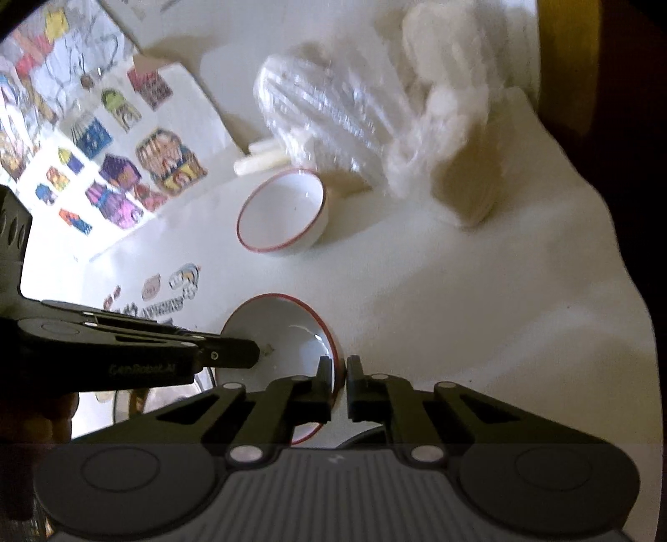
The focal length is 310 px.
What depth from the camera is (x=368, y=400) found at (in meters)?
0.09

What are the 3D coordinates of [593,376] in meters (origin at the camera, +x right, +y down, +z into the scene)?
(0.166, 0.057, 0.141)

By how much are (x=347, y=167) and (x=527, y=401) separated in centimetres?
23.2

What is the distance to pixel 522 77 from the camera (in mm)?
233

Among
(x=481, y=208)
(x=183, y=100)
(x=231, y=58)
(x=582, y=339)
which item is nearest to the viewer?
(x=582, y=339)

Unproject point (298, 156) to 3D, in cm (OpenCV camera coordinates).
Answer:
(-3.4, -11.8, 25.9)

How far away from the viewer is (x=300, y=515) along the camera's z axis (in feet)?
0.13

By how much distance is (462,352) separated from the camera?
18.7 centimetres

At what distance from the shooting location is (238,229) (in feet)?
0.87

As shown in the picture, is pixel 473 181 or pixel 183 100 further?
pixel 183 100

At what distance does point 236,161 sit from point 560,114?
0.38 m

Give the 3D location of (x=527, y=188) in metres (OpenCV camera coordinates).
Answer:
(0.160, -0.084, 0.213)

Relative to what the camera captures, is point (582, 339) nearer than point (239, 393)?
No

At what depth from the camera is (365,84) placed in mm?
163

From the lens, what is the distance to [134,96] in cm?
24.7

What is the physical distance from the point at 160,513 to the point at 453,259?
225 mm

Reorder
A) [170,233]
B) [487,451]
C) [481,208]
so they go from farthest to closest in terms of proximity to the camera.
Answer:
[170,233] > [481,208] > [487,451]

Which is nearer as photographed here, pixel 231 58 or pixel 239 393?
pixel 239 393

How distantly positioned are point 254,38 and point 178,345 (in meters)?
0.30

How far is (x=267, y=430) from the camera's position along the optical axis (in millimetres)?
64

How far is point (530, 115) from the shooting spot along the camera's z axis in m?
0.24

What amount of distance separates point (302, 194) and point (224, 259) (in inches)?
4.35

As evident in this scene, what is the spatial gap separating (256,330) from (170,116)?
29.4 cm
